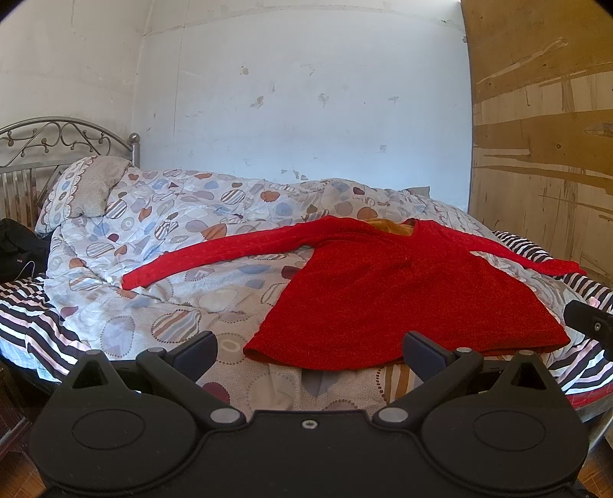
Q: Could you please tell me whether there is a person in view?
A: No, nobody is visible.
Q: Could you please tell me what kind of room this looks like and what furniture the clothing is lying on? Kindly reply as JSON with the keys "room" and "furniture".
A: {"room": "bedroom", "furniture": "bed"}
Q: Which is farther out, the pillow at <88, 188> or the red long-sleeved sweater at <402, 290>?
A: The pillow.
Q: How far from the camera would you say point <442, 294> is?
A: 14.9 in.
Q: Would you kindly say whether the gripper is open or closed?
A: It is open.
Q: How far does the quilt at <214, 298> sit from the pillow at <88, 188>?
A: 28.3 in.
Q: I'd like the distance from the camera to the quilt at <214, 298>.
A: 16.4 in.
